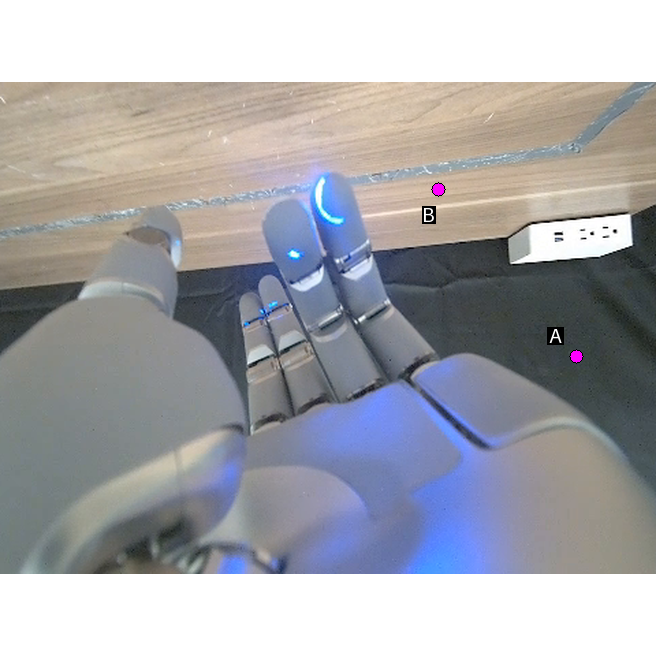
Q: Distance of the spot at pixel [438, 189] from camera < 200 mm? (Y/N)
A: N.
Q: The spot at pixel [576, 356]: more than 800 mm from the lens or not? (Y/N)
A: N.
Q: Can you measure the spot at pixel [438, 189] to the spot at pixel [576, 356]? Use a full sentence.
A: Going straight from the spot at pixel [438, 189] to the spot at pixel [576, 356] covers 374 mm.
